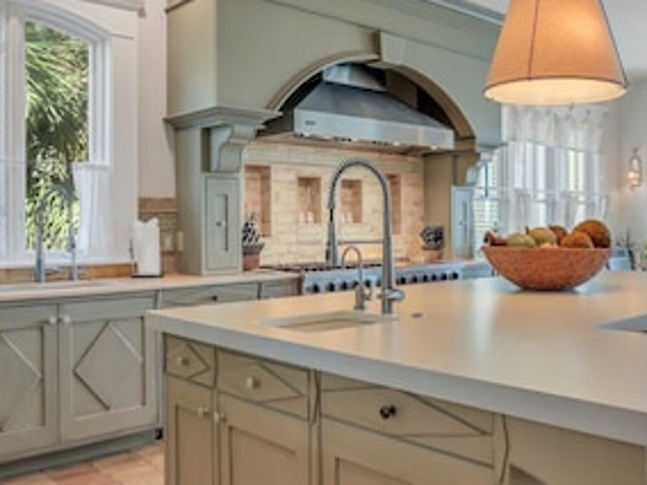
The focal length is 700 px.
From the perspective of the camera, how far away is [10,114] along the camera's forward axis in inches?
169

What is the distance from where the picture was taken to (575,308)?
7.32ft

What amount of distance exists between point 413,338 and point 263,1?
3.11 m

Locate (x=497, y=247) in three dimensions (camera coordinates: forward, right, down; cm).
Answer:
(281, 72, 2)

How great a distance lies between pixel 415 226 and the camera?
19.2 feet

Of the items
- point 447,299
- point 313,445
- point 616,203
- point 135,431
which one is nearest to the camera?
point 313,445

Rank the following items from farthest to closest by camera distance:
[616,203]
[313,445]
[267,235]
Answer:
[616,203]
[267,235]
[313,445]

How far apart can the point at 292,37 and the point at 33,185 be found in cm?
172

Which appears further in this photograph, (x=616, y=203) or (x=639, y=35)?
(x=616, y=203)

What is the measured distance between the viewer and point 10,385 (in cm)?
365

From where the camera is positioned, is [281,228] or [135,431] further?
[281,228]

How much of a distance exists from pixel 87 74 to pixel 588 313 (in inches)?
138

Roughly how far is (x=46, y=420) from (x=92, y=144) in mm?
1665

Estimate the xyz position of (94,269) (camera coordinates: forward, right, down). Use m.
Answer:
(4.50, -1.30, 0.16)

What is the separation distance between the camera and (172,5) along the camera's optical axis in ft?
15.1

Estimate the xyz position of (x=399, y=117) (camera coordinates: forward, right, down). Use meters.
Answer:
(5.03, 0.57, -0.91)

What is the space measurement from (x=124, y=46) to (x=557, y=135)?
14.8ft

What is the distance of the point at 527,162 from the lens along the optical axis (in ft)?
22.6

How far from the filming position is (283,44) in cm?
443

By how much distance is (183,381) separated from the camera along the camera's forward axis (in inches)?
96.4

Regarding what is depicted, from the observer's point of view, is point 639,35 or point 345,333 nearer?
point 345,333

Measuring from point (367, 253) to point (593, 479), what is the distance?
13.6 ft

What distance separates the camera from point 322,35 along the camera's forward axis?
4.61m
